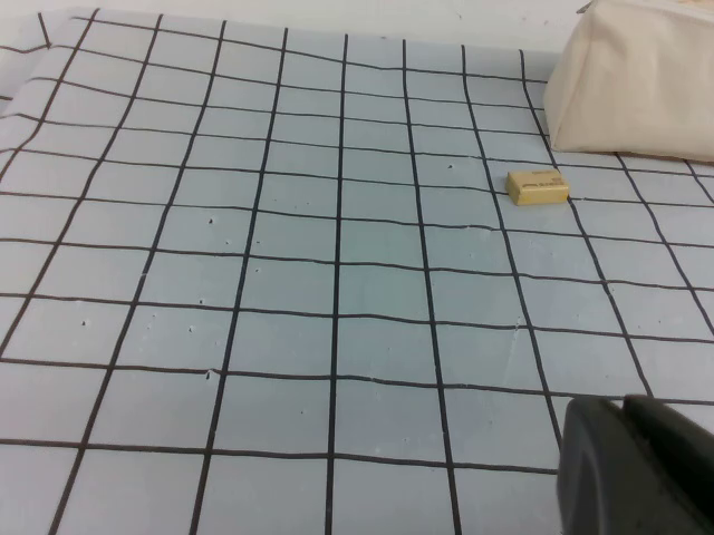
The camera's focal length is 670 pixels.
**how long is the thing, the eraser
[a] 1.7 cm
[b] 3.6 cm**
[b]

